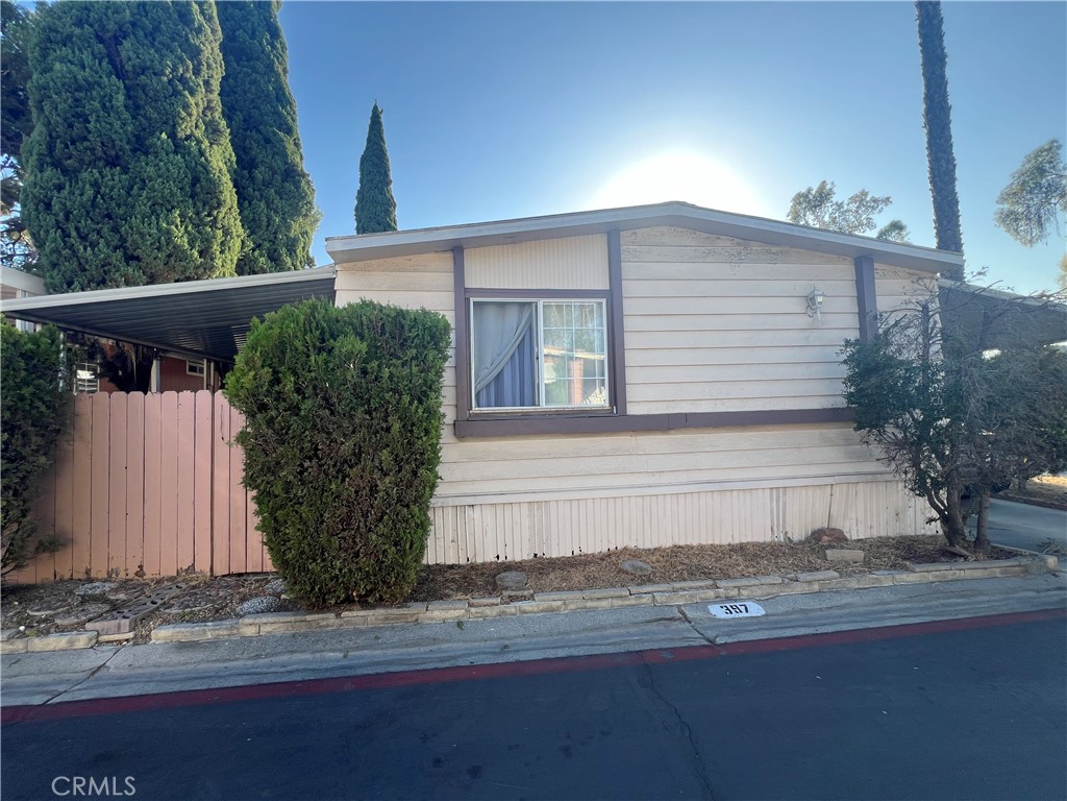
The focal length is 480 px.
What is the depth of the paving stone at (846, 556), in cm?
510.4
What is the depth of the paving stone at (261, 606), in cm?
407.8
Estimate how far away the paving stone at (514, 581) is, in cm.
461.3
